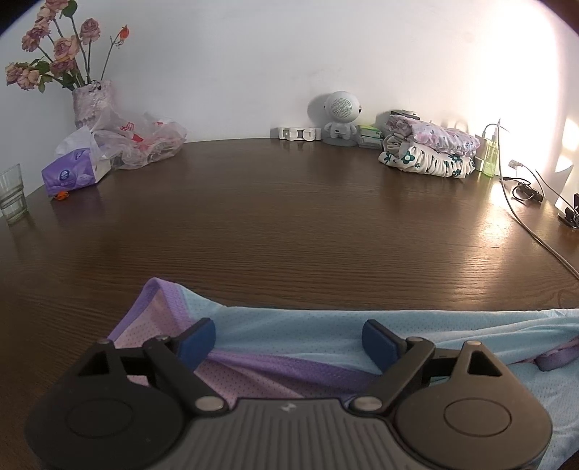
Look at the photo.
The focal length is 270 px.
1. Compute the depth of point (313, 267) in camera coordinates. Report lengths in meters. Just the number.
0.22
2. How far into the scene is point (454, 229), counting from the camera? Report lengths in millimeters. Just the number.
275
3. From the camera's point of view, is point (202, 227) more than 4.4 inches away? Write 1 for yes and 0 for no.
1
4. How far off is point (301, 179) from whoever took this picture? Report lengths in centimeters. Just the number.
38
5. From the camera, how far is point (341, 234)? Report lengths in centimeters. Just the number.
26
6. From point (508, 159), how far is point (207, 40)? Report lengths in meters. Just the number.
0.87
